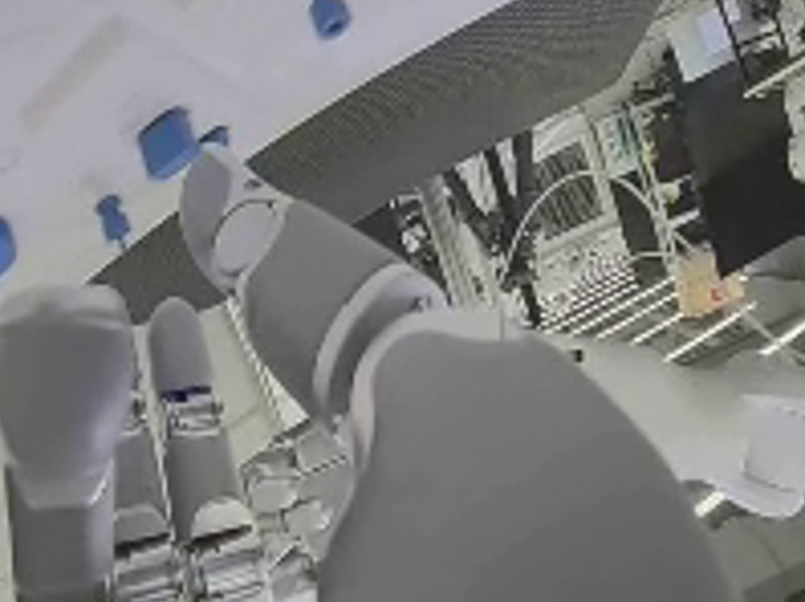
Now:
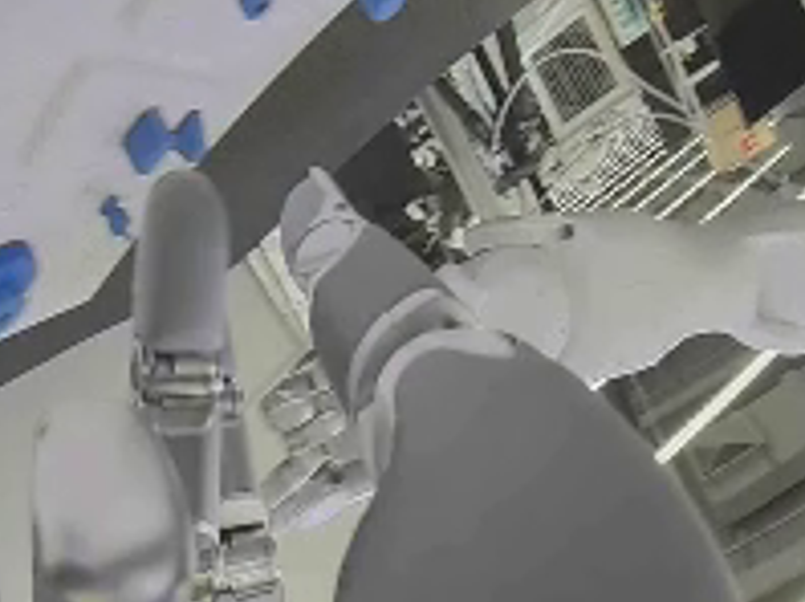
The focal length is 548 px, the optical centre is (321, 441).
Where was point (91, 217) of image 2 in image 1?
[85, 214]
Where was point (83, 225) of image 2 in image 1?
[74, 221]
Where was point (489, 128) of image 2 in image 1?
[491, 228]
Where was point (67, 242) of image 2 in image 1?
[52, 235]
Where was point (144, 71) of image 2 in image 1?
[182, 61]
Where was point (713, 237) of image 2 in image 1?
[714, 389]
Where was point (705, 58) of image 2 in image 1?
[687, 205]
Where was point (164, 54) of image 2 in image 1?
[211, 48]
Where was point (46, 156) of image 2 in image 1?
[52, 125]
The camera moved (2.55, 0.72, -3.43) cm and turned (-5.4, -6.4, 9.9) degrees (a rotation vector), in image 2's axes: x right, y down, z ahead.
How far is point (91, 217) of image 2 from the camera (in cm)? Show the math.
Same point in image 1: (85, 214)
Lens distortion: too large to triangulate
Depth by eye ≈ 30.3 cm
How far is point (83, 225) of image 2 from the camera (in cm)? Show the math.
Same point in image 1: (74, 221)
Lens distortion: too large to triangulate
Depth by eye ≈ 30.5 cm
